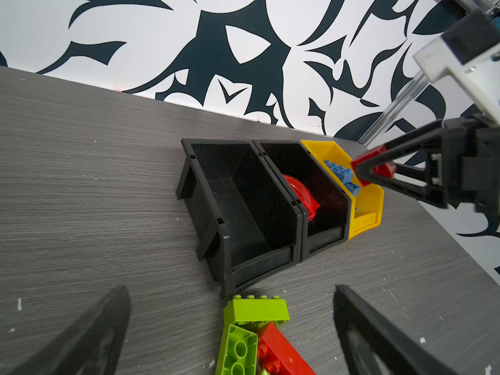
Q: Is the red brick at pixel (385, 169) beyond where the jaws end up after a 6.1cm advance along their pointing direction?
A: Yes.
Q: I need to center on the red brick at pixel (385, 169). Shift left or right? Reply in plain English.
A: Measured against the claw, the red brick at pixel (385, 169) lies right.
